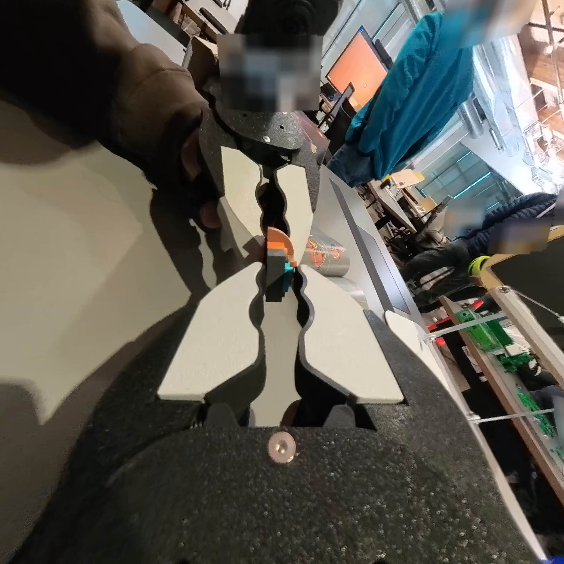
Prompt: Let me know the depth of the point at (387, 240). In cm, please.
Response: 438.9

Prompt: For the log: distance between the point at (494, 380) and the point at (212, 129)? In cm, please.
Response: 166.2

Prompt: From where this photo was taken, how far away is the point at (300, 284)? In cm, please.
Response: 11.5

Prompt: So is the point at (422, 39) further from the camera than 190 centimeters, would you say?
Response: no

